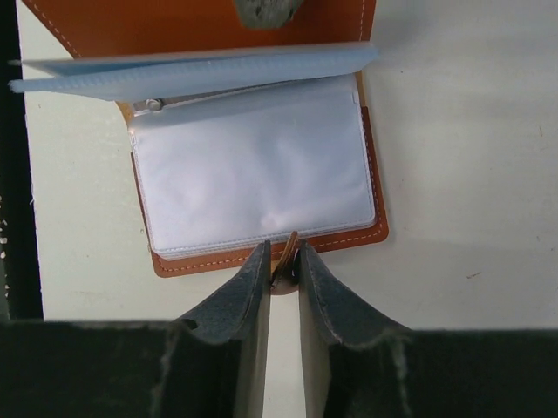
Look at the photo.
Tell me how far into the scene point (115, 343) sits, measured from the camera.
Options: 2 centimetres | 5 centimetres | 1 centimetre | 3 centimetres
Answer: 3 centimetres
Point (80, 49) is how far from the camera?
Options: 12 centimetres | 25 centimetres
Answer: 12 centimetres
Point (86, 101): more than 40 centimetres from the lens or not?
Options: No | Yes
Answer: No
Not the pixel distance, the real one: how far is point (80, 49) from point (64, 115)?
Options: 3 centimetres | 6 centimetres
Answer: 6 centimetres
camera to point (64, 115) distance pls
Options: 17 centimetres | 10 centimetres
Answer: 17 centimetres
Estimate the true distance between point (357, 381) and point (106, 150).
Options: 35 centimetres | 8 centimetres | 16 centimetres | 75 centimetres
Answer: 16 centimetres
